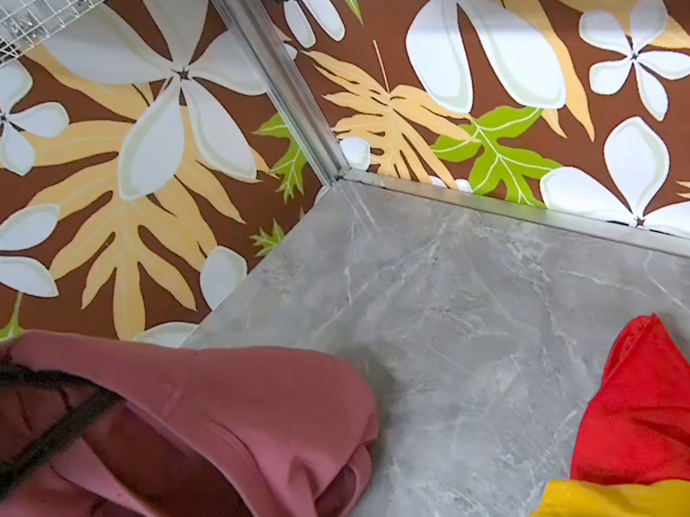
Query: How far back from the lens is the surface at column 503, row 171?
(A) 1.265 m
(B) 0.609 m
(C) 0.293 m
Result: (B)
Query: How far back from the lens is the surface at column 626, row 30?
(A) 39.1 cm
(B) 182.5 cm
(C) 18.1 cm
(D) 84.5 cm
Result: (A)
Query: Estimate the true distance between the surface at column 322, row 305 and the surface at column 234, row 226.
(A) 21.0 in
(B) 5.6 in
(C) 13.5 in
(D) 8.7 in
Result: (D)
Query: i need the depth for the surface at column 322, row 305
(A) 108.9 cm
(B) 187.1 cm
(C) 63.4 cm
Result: (C)
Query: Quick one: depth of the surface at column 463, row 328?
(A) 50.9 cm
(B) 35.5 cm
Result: (A)
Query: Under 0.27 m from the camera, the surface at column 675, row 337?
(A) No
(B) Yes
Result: (A)
